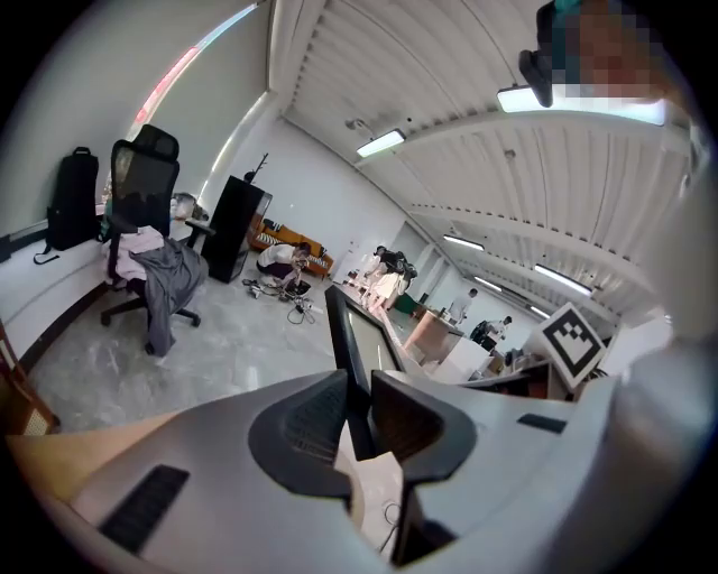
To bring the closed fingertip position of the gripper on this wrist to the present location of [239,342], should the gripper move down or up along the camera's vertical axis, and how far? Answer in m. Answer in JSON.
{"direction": "down", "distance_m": 0.363}

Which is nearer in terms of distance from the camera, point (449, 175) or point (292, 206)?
point (449, 175)

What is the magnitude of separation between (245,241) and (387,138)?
2.23 metres

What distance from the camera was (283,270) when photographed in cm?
228.9

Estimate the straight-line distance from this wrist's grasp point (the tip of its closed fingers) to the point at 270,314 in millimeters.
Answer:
1802

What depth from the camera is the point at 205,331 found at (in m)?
0.96

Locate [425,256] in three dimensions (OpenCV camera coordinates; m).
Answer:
(2.285, -1.042, 5.452)

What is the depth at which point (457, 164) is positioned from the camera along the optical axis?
2052 mm

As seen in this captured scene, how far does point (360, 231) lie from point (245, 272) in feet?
10.22

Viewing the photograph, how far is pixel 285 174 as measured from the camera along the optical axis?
10.375ft

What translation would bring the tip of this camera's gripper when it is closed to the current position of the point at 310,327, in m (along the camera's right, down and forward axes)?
(-0.546, 0.409, 1.733)

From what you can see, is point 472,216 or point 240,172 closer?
point 240,172

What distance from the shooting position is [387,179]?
12.468 feet

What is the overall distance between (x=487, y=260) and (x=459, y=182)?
319.5 centimetres

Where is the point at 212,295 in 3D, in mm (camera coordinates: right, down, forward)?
(-1373, 80, 1316)

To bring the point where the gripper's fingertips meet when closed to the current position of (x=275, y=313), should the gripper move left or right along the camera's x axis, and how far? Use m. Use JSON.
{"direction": "left", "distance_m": 0.898}

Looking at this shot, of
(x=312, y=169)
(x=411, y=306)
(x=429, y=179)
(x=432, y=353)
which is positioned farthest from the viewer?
(x=411, y=306)

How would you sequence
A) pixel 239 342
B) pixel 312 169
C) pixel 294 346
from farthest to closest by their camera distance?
pixel 312 169 > pixel 294 346 > pixel 239 342

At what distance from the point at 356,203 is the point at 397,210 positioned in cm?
130.9

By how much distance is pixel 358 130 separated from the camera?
244.2cm

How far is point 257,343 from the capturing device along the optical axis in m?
1.19

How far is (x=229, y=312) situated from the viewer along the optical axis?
4.227ft

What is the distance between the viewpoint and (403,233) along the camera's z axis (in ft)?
16.33

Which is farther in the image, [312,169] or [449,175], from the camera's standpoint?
[312,169]

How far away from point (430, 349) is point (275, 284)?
2500 mm

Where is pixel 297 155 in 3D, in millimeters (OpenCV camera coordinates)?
(-1326, -2914, 3077)

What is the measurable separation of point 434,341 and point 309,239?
338.0 centimetres
